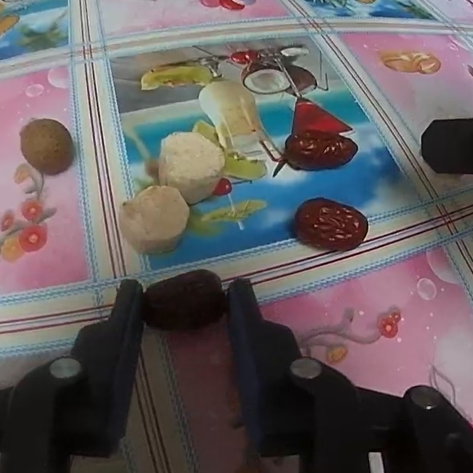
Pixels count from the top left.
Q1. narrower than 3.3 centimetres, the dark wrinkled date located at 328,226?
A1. yes

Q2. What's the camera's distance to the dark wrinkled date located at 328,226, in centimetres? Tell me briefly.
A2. I'd estimate 13.8 centimetres.

